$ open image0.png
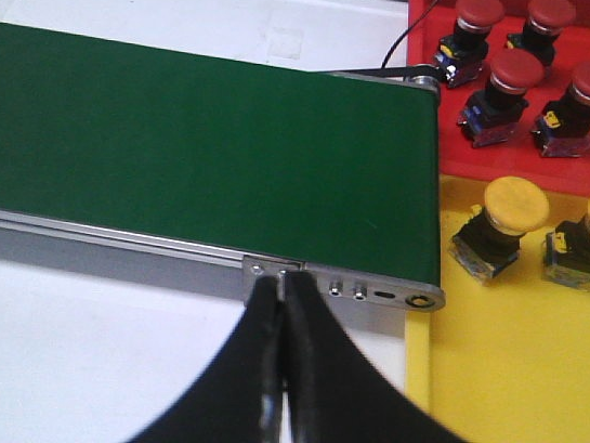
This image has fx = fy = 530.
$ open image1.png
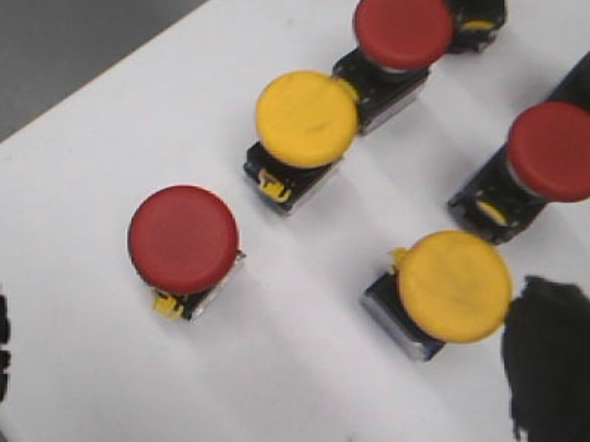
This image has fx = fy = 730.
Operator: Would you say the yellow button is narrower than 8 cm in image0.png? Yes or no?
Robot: Yes
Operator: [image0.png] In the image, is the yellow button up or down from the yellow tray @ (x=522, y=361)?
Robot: up
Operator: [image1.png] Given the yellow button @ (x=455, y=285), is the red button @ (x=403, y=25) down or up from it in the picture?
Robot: up
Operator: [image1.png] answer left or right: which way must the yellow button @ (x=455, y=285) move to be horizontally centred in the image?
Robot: left
